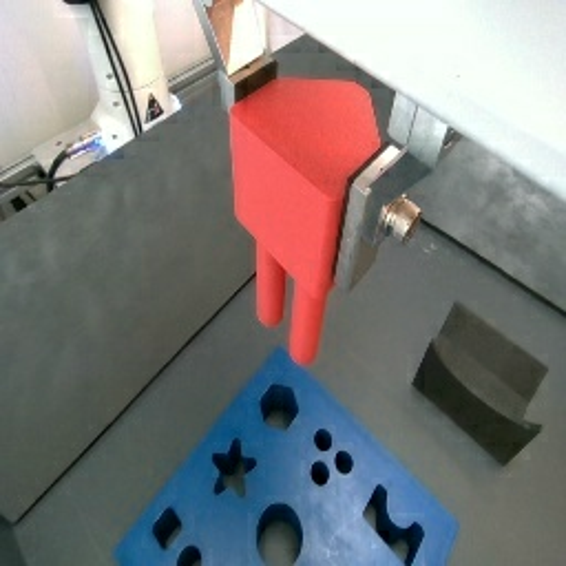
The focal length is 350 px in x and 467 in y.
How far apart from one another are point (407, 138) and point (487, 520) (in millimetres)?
401

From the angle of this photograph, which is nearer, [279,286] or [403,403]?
[279,286]

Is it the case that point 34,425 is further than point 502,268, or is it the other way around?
point 502,268

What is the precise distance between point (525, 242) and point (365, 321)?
10.52 inches

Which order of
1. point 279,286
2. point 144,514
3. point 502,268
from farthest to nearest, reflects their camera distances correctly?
point 502,268 → point 144,514 → point 279,286

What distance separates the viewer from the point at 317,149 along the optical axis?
12.4 centimetres

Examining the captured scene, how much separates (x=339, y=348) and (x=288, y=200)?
374 mm

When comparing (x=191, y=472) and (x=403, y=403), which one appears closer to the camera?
(x=191, y=472)

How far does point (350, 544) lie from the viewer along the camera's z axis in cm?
31.5

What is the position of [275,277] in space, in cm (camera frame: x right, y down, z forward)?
(-0.1, -0.3, 18.4)

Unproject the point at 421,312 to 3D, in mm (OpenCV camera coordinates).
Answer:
(214, 31, 509)

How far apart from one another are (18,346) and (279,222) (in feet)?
1.221

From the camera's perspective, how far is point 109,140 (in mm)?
578

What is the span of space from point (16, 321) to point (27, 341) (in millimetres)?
19

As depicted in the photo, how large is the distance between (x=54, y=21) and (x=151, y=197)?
46.0cm

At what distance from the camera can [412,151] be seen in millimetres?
97

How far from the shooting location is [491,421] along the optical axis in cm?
38.1

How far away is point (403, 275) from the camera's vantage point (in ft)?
1.790

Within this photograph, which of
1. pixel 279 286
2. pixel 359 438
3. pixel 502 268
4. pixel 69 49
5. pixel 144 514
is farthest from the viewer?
pixel 69 49

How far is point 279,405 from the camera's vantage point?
16.62 inches

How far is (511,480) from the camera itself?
39.0 centimetres

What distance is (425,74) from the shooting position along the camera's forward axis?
2.74 inches

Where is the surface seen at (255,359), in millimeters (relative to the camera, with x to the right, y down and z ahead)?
(-28, 75, 471)
